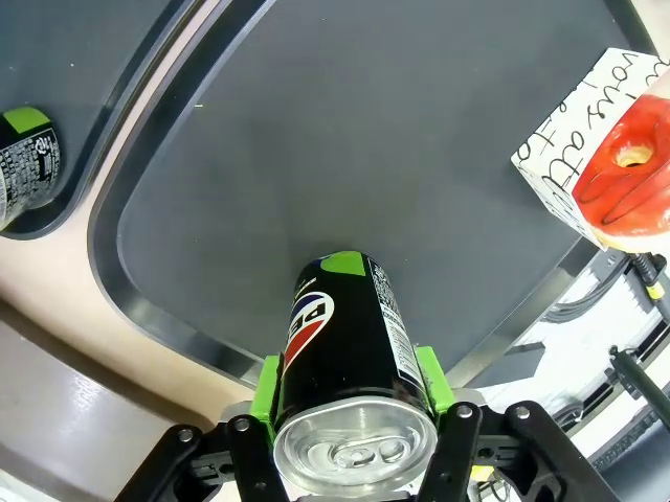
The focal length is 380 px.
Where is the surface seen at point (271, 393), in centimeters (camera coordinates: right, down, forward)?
(-2.0, 4.4, 11.4)

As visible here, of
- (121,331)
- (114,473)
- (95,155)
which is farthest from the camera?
(114,473)

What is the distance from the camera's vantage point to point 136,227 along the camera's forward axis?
0.587ft

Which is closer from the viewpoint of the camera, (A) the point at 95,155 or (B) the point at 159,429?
(A) the point at 95,155

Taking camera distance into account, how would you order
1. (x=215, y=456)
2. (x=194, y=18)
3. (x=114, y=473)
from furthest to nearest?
(x=114, y=473)
(x=194, y=18)
(x=215, y=456)

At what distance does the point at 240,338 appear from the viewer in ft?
0.726

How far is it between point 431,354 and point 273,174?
0.109 meters

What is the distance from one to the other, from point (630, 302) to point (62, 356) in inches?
29.36

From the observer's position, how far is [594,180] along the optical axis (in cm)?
14.3

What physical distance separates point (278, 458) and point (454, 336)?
0.581ft

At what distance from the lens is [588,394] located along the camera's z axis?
0.604 meters

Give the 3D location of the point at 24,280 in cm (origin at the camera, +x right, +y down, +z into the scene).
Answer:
(-19.9, 1.6, 18.5)

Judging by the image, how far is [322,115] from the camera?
6.58 inches

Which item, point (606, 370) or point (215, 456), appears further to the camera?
point (606, 370)

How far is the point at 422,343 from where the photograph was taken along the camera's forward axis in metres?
0.245

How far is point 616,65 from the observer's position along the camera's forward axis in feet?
0.501

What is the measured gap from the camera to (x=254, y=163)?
0.570 feet

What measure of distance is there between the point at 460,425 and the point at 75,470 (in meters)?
0.401

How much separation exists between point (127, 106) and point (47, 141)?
0.044 m

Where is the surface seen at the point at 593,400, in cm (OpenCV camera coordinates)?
(52.1, 29.2, 60.4)

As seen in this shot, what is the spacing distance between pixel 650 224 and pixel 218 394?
10.83 inches

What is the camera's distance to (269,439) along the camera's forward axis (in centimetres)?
9.5
